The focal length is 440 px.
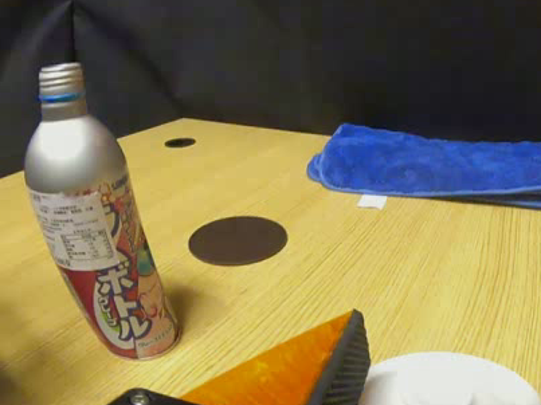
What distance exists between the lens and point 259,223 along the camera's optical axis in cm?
42.8

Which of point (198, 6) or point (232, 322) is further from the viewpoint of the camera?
point (198, 6)

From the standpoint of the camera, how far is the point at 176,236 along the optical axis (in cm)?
42.3

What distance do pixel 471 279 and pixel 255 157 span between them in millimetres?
378

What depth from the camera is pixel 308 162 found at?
1.836 ft

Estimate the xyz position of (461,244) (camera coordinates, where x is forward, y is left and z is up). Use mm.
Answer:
(339, -161, -45)

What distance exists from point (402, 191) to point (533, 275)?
0.19m

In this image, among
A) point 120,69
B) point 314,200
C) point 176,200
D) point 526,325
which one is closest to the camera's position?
point 526,325

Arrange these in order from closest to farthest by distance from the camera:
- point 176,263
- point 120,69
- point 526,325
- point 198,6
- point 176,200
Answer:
point 526,325 → point 176,263 → point 176,200 → point 198,6 → point 120,69

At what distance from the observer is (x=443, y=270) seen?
1.021 feet

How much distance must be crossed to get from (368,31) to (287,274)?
1.245 feet

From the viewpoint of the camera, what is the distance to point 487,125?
1.577 feet

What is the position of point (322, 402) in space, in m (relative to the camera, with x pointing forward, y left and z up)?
(0.104, -0.008, -0.061)

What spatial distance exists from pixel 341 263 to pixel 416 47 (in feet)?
1.10

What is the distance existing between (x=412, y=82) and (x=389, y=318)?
37.5cm

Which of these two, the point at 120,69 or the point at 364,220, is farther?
the point at 120,69

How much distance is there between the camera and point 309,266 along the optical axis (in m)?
0.35

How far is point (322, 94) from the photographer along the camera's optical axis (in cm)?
61.2

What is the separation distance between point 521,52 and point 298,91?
341 mm

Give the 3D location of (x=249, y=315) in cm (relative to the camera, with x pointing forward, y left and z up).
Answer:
(30.3, 2.1, -9.2)

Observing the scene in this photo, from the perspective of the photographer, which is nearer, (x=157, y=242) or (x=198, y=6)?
(x=157, y=242)

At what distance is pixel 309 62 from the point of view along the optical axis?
0.60m

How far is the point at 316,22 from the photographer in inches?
21.78
